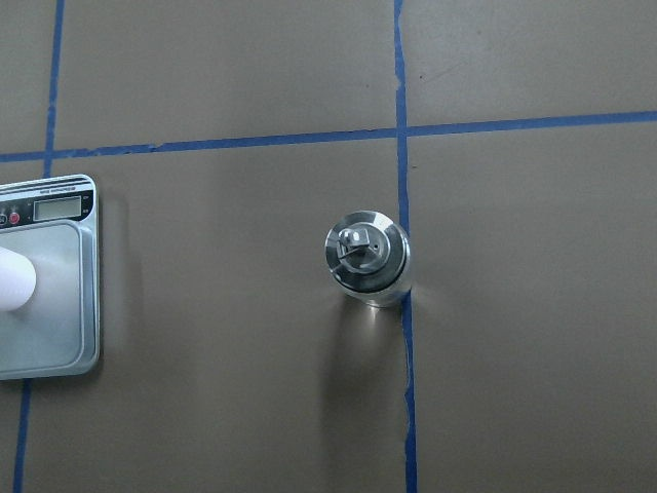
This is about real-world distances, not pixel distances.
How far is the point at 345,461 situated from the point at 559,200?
0.315 metres

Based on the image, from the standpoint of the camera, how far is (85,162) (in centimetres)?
52.6

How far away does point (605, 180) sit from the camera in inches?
17.52

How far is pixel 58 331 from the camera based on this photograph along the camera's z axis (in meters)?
0.469

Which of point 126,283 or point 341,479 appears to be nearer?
point 341,479

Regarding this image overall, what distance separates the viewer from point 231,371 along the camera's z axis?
46.6 centimetres

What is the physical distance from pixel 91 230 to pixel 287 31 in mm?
297

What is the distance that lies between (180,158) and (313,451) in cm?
32.7

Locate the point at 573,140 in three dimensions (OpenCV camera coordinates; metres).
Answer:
(0.233, -0.100, 0.455)

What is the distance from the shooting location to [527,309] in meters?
0.437

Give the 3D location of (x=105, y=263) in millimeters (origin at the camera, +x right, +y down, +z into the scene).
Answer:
(-238, 20, 503)

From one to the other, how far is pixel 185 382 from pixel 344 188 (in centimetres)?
25.0

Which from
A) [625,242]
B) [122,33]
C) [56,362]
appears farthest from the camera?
[122,33]

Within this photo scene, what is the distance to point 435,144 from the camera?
47.3 cm

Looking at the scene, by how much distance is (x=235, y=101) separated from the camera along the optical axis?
512mm

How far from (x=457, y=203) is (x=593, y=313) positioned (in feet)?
0.515

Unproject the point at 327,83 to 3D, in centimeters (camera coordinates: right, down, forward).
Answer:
(-0.2, -17.0, 50.0)

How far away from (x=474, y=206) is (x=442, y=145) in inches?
2.74

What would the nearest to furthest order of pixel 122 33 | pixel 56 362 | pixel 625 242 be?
pixel 625 242
pixel 56 362
pixel 122 33

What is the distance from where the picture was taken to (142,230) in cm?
50.3

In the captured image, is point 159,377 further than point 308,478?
Yes

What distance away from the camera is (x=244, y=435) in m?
0.454

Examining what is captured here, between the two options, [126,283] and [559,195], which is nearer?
[559,195]
